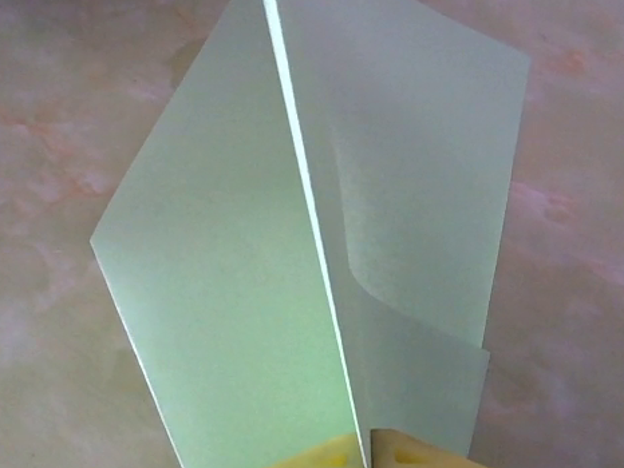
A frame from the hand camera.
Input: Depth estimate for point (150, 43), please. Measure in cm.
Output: Approximately 16.3 cm.
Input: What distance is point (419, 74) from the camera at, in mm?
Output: 159 mm from the camera.
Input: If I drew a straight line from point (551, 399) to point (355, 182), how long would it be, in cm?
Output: Just about 7.2 cm.
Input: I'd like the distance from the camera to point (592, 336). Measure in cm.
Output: Somewhere near 12.1 cm.
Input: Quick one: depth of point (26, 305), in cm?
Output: Estimated at 12.4 cm.
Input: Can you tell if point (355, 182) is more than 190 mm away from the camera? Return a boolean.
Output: False
